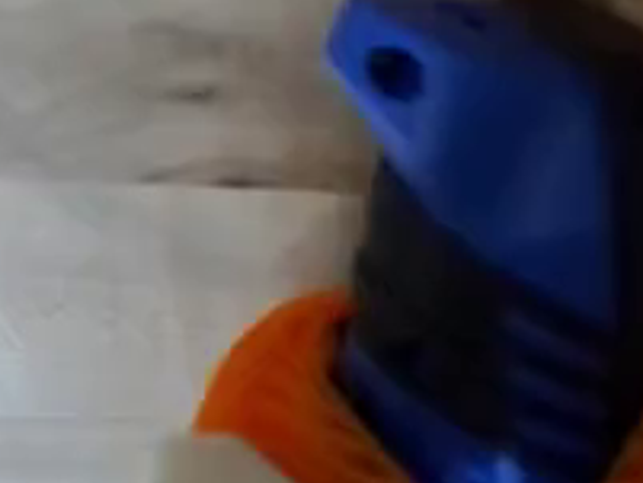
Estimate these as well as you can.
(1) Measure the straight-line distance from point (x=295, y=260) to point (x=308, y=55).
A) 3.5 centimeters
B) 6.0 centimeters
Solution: A
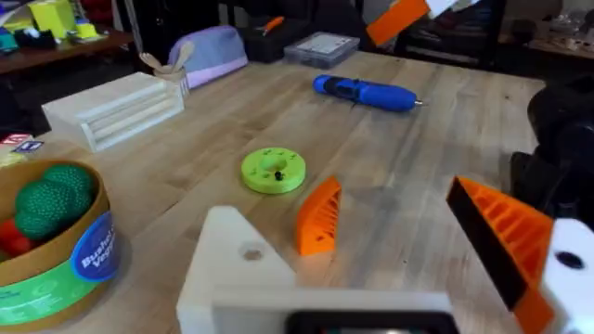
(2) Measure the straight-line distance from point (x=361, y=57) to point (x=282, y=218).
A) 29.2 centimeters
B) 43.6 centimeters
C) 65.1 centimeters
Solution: C
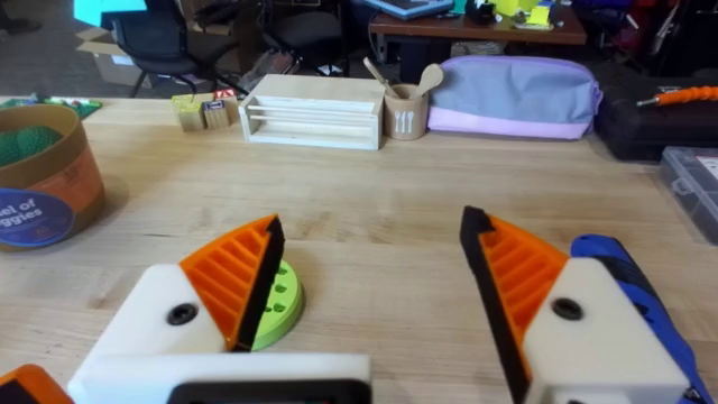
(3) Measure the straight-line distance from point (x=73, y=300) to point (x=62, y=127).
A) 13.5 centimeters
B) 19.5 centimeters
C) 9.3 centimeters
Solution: B
